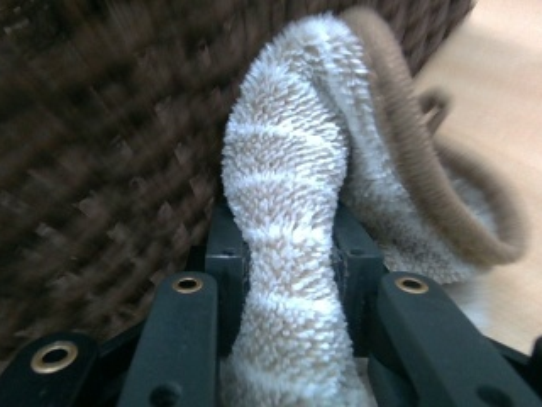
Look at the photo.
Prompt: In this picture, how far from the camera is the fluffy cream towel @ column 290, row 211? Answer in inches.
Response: ~3.2in

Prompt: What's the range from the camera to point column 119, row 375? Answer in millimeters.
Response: ~63mm

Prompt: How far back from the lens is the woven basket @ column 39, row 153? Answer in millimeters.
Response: ~66mm

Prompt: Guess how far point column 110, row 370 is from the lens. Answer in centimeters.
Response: ~6.1cm

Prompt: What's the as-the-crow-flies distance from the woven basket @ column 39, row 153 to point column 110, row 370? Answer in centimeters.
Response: ~4.2cm

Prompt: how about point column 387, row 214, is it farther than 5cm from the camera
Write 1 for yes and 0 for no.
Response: 1

